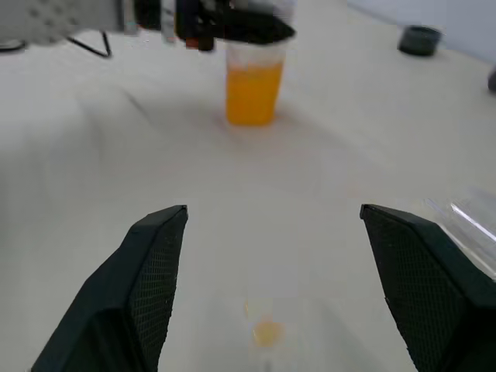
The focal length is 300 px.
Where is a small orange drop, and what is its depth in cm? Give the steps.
Position in the image: (266, 334)
Edges: (253, 334), (282, 334)
Size in the image = 282 − 253 = 29 px
Physical size ≈ 1.8 cm
Depth = focal length × physical size / size in the image = 300 × 1.8 / 29 = 18.6 cm
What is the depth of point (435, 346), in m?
0.07
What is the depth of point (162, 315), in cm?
7.5
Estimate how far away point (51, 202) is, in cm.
25.2
